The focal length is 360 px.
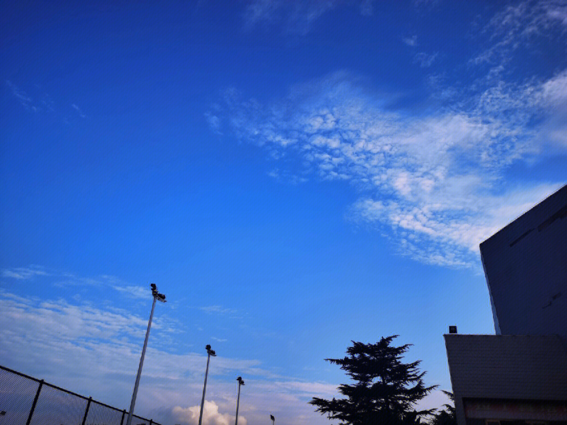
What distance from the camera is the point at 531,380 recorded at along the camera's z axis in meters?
21.7

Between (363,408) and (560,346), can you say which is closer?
(560,346)

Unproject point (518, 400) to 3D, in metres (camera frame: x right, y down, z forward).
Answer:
(13.80, 11.04, 21.02)

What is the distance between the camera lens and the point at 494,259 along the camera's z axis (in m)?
32.2

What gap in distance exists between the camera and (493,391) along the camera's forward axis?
21422mm

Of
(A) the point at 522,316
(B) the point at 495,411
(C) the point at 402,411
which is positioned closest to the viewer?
(B) the point at 495,411

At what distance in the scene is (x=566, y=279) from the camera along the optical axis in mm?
23984

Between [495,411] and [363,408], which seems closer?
[495,411]

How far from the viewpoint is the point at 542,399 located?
20.8m

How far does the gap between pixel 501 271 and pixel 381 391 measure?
16.6 meters

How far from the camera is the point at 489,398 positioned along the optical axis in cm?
2119

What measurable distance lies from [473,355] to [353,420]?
17.8m

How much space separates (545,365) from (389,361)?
18.0m

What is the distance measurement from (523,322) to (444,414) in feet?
54.0

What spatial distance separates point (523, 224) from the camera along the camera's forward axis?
2928 centimetres

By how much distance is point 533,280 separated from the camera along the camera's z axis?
88.7 ft

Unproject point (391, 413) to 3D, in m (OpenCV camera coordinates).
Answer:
(9.87, 18.39, 32.72)

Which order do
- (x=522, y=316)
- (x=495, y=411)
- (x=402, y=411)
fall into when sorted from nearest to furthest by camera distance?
(x=495, y=411) < (x=522, y=316) < (x=402, y=411)

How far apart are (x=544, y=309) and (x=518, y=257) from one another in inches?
196

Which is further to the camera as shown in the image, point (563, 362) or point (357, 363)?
point (357, 363)

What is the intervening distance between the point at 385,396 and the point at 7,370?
34697 mm

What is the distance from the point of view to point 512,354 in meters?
22.9

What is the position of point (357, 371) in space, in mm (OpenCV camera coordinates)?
(8035, 17205, 38688)
